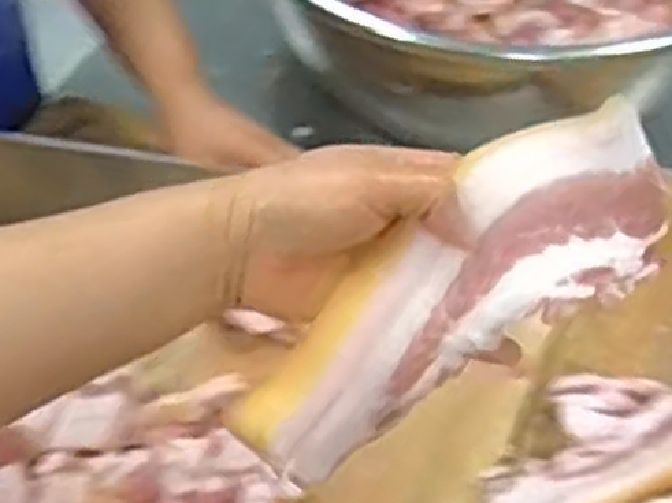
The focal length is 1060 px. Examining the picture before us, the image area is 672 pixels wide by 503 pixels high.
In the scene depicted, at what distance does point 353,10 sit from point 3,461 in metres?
0.46

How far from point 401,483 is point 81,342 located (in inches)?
12.79

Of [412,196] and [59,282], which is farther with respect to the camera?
[412,196]

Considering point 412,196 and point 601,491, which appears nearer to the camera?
point 412,196

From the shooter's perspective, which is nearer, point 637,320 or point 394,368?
point 394,368

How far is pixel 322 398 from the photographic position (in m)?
0.40

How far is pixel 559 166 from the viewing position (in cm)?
41.8

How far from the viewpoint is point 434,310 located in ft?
1.33

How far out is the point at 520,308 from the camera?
39.9cm

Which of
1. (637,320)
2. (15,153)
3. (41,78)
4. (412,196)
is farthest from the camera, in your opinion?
(41,78)

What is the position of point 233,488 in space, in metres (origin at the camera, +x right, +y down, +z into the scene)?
(-0.059, 0.137, 0.612)

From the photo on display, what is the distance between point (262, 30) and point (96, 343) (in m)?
0.67

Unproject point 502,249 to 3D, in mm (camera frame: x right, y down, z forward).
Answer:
(64, -1, 406)

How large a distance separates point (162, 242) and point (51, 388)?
0.210ft

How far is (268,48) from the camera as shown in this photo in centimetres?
99.8

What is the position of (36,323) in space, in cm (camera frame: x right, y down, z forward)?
(-10.0, 2.4, 35.1)

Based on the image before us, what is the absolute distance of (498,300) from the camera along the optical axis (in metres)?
0.40

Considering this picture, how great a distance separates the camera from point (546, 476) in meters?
0.61

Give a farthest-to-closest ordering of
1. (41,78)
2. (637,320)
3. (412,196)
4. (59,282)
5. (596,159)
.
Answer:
(41,78)
(637,320)
(596,159)
(412,196)
(59,282)

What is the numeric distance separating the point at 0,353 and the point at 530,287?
19.1cm

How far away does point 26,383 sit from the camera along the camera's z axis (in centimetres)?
35.7

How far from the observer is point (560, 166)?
418mm
